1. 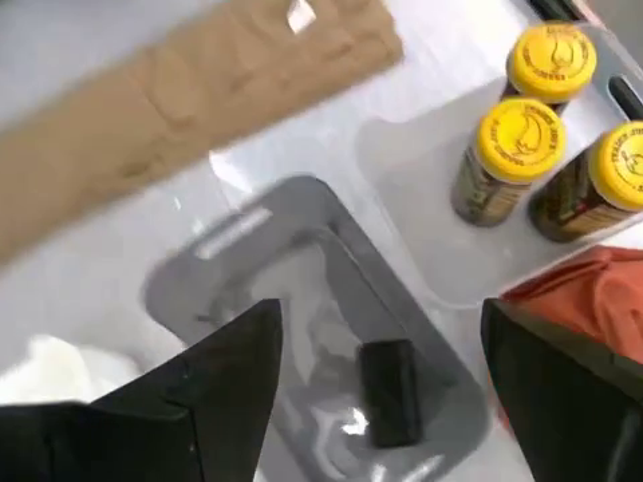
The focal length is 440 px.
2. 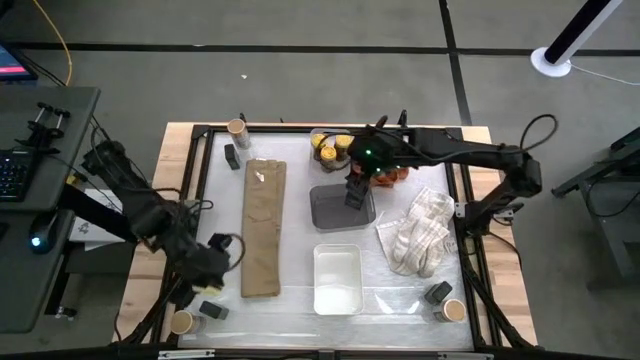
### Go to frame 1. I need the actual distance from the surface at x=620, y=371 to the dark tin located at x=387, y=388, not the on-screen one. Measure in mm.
191mm.

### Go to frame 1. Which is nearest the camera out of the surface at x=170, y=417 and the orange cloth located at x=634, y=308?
The surface at x=170, y=417.

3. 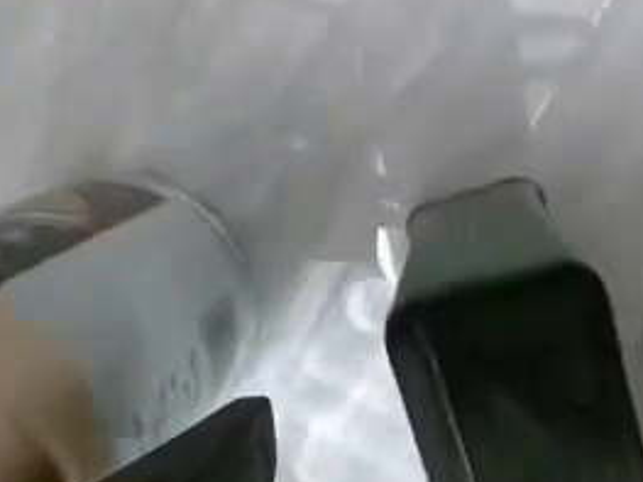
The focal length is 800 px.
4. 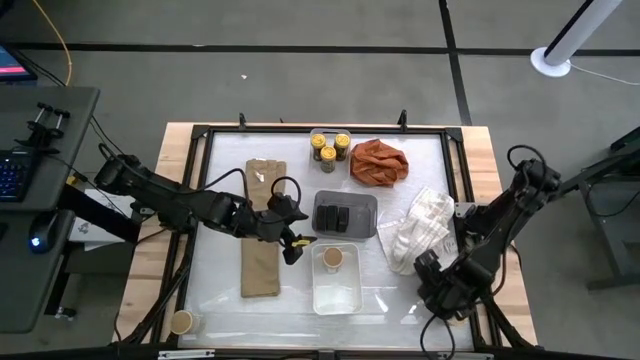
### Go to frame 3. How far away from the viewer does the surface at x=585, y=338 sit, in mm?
104mm.

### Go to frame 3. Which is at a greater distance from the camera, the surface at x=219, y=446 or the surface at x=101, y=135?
The surface at x=101, y=135.

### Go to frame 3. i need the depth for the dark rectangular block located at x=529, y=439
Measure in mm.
106mm.

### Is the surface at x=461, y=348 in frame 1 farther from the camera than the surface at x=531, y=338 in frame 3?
Yes.

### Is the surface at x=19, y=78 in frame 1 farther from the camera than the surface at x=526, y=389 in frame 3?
Yes.

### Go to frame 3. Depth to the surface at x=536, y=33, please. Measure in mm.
174mm.

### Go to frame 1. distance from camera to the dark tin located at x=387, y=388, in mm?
244mm.

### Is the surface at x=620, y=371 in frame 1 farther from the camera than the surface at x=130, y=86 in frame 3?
No.

